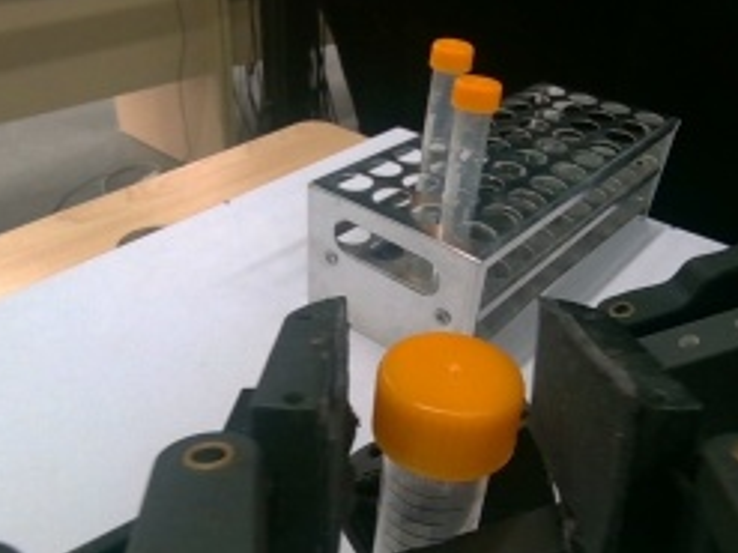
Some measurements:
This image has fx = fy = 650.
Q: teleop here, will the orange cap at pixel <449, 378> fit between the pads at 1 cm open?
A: No
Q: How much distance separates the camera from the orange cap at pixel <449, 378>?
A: Approximately 0.096 m
